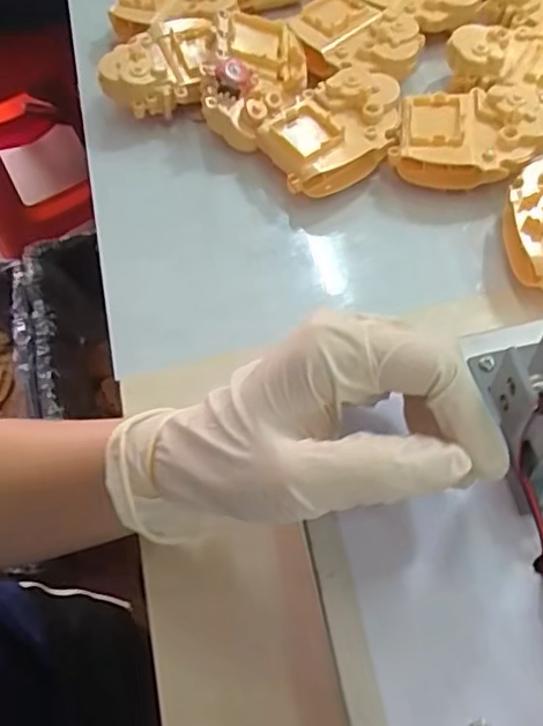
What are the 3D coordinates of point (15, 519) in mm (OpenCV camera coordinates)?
(-126, 77, 324)

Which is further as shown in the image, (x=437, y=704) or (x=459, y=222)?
(x=459, y=222)

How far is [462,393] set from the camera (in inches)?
8.02

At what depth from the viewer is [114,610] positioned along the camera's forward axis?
50.2 centimetres

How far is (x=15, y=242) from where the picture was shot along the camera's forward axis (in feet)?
4.199

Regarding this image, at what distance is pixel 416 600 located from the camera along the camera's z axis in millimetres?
243

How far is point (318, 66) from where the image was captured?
494 mm

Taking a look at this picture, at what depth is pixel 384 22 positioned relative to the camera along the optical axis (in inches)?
18.54

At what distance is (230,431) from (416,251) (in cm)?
26.1

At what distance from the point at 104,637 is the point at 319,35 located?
465mm

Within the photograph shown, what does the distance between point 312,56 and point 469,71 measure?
0.378 feet

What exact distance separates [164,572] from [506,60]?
0.400 metres

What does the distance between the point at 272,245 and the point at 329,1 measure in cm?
21.8

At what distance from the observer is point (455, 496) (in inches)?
10.21

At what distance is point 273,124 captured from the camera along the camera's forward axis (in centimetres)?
43.8

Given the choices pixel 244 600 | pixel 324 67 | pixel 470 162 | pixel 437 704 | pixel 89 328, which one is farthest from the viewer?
pixel 89 328

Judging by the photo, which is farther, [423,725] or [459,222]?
[459,222]

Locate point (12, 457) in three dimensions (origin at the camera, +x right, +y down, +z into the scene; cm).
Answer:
(-12.8, 4.7, 32.6)

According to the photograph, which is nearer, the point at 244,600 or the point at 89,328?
the point at 244,600

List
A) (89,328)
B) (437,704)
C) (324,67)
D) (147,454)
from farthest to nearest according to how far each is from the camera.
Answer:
(89,328) → (324,67) → (147,454) → (437,704)

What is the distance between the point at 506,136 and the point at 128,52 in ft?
0.878

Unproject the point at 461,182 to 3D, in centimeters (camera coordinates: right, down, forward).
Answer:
(12.4, -11.8, 42.4)

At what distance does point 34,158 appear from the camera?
1.683 metres
